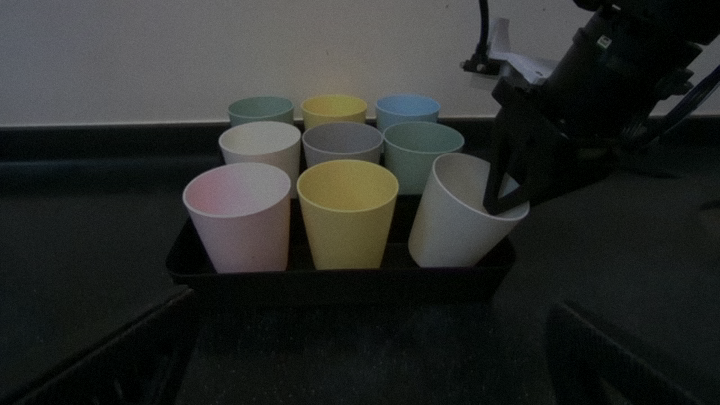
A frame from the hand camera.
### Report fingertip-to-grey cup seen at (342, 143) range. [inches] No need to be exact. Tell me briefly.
12 inches.

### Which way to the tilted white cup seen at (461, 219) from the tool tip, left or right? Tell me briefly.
Right.

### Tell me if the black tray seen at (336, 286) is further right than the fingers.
no

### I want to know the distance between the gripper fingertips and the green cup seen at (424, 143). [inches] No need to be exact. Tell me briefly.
Around 13 inches, I'd say.

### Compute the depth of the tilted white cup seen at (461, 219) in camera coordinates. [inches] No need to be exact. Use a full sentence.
The camera is 10 inches from the tilted white cup seen at (461, 219).

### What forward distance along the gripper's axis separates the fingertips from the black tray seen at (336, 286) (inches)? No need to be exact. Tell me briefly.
Around 6 inches forward.

